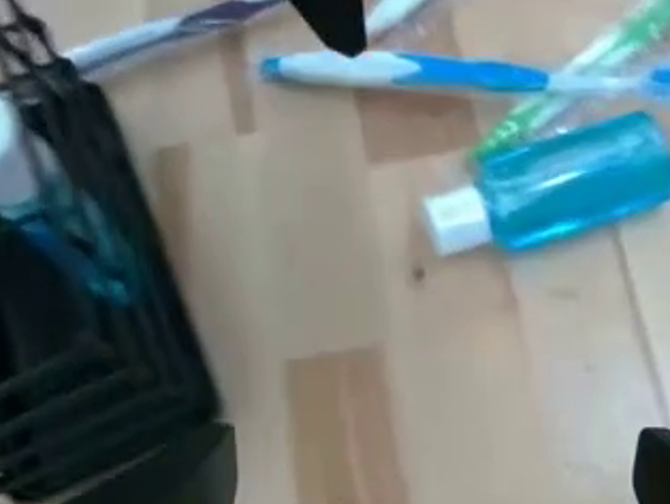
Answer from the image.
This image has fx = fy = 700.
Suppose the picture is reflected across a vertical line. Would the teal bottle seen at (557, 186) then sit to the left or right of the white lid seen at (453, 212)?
left
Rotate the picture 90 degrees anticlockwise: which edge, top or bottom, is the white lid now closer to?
top
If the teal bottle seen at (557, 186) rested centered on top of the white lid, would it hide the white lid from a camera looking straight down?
yes
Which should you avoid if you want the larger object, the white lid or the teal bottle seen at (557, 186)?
the white lid
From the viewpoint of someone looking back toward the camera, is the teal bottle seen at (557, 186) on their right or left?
left
